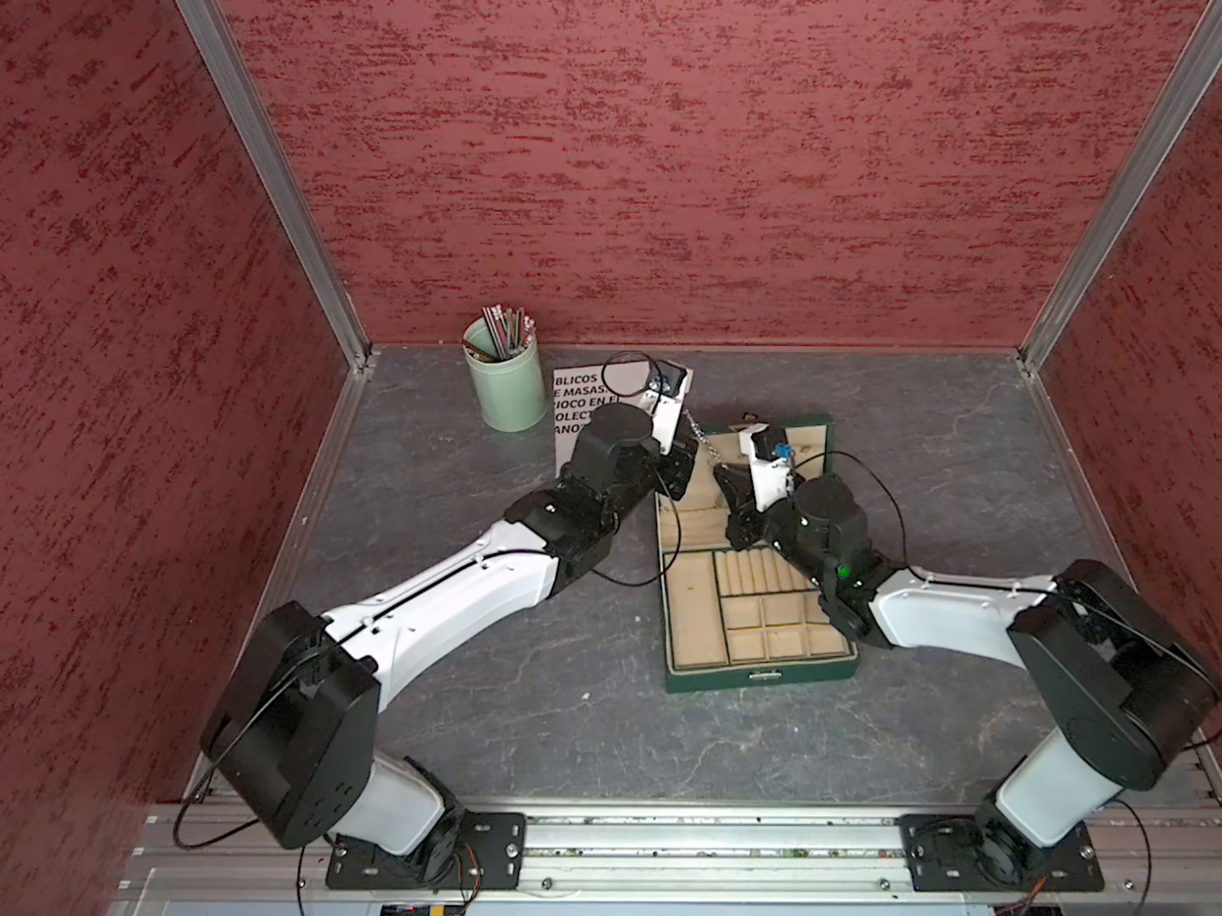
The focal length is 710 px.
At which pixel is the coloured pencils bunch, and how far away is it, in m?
(507, 331), 1.063 m
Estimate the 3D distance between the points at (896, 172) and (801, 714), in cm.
73.9
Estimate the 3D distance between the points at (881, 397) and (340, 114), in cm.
90.6
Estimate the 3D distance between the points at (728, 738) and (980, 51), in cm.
88.9
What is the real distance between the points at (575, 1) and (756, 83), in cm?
24.1
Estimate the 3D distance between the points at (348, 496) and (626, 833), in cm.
60.8
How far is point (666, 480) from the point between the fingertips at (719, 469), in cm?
15.0
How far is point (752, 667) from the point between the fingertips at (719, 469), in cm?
23.6
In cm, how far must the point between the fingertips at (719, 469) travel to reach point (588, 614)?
26.0
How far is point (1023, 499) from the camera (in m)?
1.053
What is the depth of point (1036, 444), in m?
1.124
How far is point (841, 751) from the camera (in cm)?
82.5
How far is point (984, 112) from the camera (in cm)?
94.0
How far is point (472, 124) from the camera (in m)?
0.947
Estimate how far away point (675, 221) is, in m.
1.068
